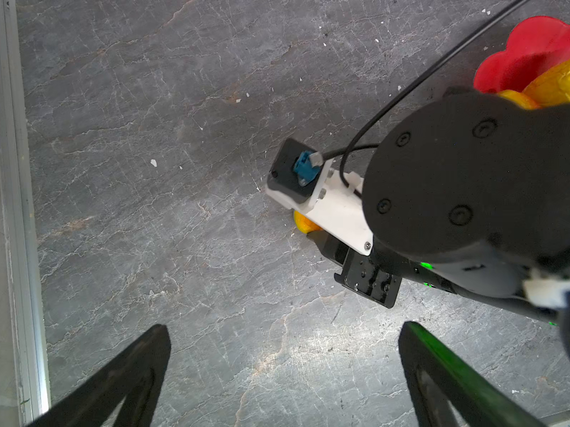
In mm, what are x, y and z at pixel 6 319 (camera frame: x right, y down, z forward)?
(-332, 118, 291)

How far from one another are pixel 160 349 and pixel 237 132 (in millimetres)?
261

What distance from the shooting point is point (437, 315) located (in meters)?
0.300

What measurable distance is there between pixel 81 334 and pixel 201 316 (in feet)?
0.461

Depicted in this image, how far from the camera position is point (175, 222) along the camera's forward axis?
0.297 m

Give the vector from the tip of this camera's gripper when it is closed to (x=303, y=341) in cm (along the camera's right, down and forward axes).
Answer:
(2.3, 9.5, 19.8)

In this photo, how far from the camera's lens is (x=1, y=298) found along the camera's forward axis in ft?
0.955

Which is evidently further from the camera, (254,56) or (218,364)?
(254,56)

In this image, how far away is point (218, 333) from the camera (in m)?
0.291

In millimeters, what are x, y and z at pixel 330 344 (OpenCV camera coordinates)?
(54, 147, 294)

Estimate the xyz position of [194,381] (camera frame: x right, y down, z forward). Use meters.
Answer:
(-0.106, 0.184, 0.288)

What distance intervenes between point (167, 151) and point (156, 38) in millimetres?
144

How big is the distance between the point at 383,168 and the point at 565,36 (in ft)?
1.271

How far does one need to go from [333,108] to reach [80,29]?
1.139 ft

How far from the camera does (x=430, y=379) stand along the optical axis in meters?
0.083

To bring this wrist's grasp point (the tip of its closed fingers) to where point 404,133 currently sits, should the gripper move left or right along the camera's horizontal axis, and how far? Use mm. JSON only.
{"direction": "right", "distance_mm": 46}

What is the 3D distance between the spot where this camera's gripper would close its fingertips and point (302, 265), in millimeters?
204

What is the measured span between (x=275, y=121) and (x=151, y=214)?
191 millimetres

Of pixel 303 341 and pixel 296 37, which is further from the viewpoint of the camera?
pixel 296 37

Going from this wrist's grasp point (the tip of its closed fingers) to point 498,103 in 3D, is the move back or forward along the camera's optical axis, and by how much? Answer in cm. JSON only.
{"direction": "back", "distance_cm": 2.2}

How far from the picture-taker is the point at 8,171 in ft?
0.970

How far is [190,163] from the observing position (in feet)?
0.991

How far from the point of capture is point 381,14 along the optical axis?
0.324 m

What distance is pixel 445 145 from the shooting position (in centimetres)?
8.1
